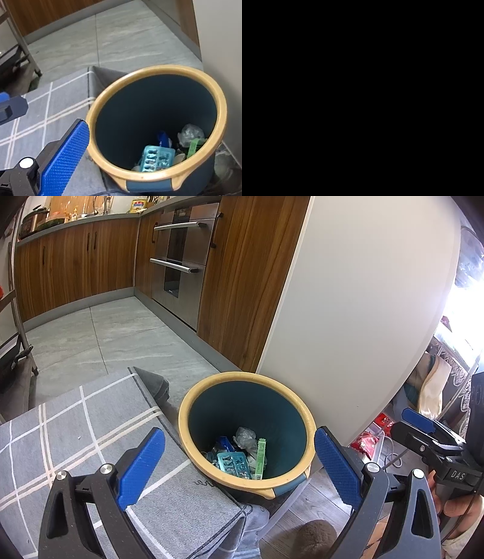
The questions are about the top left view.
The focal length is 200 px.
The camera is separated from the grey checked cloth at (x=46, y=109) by 530 millimetres.
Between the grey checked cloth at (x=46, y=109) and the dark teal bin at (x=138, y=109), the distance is 253 millimetres.
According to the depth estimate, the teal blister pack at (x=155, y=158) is 428 millimetres from the camera.
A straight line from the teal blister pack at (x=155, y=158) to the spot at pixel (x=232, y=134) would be 183 millimetres long.
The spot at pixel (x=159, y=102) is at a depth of 466 millimetres.
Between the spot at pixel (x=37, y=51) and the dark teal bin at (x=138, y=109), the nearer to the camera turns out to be the dark teal bin at (x=138, y=109).
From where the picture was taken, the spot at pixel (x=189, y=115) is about 461 millimetres away.
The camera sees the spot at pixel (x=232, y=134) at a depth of 405 millimetres.
